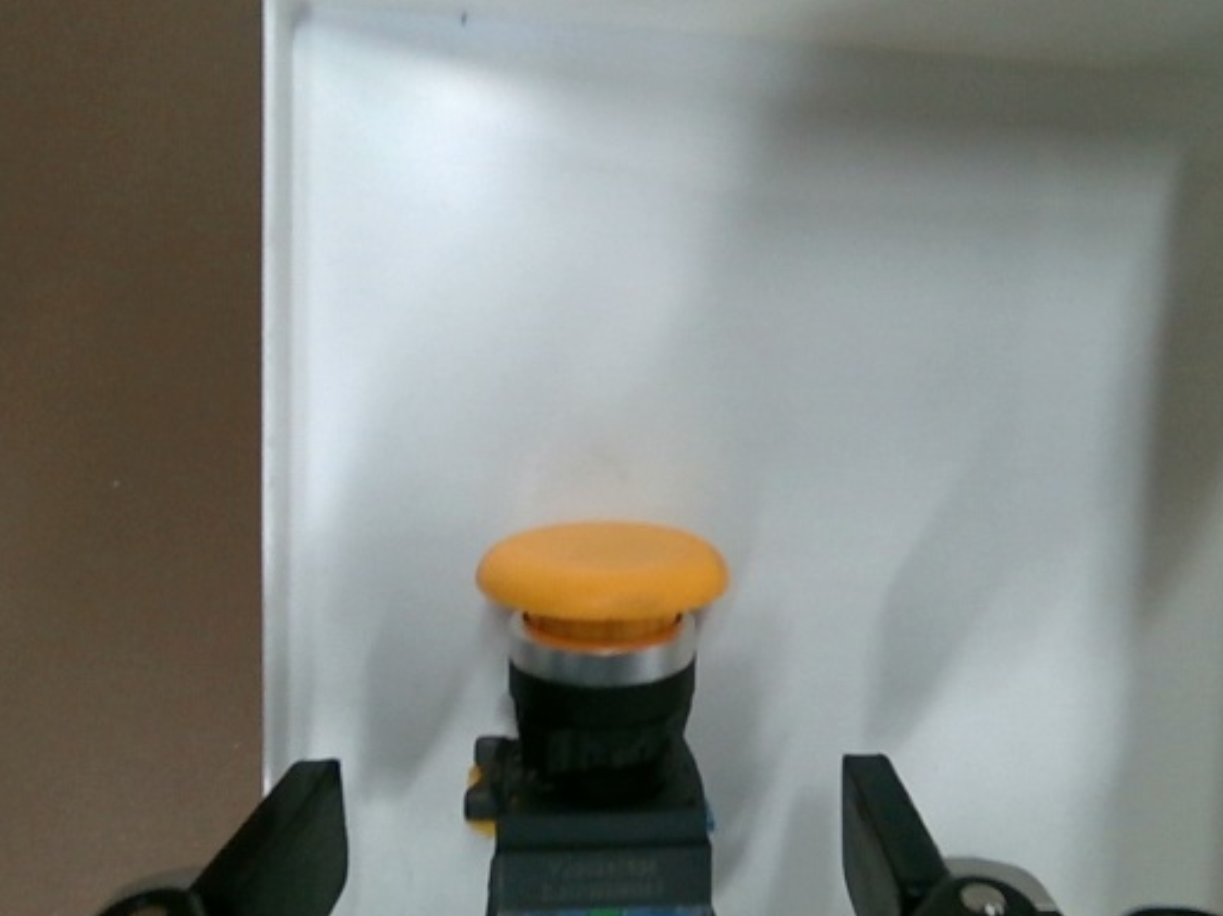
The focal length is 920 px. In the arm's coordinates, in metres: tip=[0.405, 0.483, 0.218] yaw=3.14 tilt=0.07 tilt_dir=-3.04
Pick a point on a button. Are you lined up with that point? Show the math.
Button: pixel (598, 762)
Spot straight below the gripper: (592, 779)
Gap right in the picture ≈ 0.001 m
Gap up in the picture ≈ 0.017 m
Picture right, in the arm's axes = (cos(yaw), sin(yaw)) = (cos(3.14), sin(3.14)) = (-1.000, 0.002)
Picture up, in the arm's axes = (-sin(yaw), cos(yaw)) = (-0.002, -1.000)
Move = gap right · picture right + gap up · picture up = 0.001 · (-1.000, 0.002) + 0.017 · (-0.002, -1.000) = (-0.001, -0.017) m
Target = tip + move = (0.405, 0.483) + (-0.001, -0.017) = (0.404, 0.466) m
Length of the move = √((-0.001)² + (-0.017)²) = 0.017 m
Lined up (within 0.02 m)? 0.017 < 0.02, so yes
